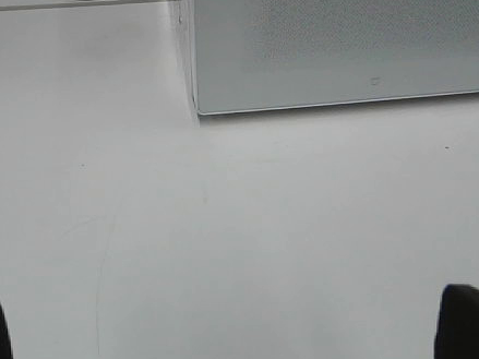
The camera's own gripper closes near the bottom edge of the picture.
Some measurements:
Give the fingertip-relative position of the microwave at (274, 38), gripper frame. right 4.8 cm, up 4.4 cm, forward 38.9 cm
